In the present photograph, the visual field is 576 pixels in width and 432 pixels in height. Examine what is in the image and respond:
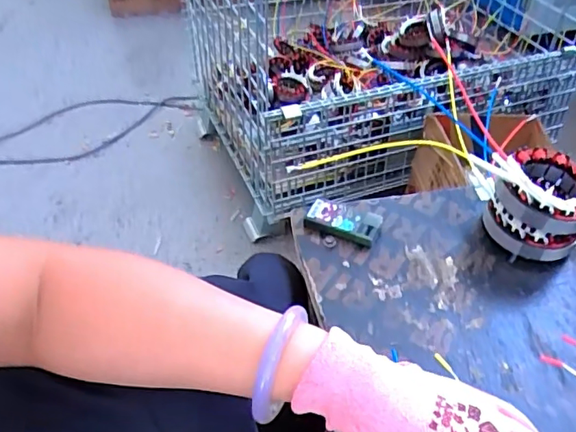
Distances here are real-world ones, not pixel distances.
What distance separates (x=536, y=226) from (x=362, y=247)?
5.86 inches

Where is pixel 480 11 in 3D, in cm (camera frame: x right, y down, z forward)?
(51.6, -54.7, 141.2)

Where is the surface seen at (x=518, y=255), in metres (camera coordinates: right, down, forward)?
(0.204, 0.034, 0.459)

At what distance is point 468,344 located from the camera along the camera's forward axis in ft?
1.348

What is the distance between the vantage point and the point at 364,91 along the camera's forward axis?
1.069m

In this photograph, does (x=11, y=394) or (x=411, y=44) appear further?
(x=411, y=44)

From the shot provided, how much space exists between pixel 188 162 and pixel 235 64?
0.350 meters

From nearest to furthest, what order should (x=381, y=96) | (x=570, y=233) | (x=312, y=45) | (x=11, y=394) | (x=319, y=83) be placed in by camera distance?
(x=11, y=394)
(x=570, y=233)
(x=381, y=96)
(x=319, y=83)
(x=312, y=45)

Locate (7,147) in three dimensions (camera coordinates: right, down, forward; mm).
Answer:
(-766, -188, 1585)

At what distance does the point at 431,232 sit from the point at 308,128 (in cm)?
60.0

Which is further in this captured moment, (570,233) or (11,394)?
(570,233)

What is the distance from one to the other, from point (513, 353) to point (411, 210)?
16.7cm

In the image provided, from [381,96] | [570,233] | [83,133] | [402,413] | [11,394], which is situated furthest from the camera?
[83,133]

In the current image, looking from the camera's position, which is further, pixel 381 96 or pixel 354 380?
pixel 381 96

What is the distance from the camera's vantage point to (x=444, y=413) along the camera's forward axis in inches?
11.11

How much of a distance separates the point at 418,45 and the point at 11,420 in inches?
46.42

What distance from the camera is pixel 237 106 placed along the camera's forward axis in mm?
1271

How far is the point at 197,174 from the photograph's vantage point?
149.1 cm

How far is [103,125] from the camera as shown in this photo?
5.455 ft

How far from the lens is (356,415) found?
11.02 inches

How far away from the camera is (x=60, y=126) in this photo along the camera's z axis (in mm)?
1641

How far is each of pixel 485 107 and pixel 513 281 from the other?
0.826 meters

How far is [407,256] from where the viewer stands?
0.471 meters
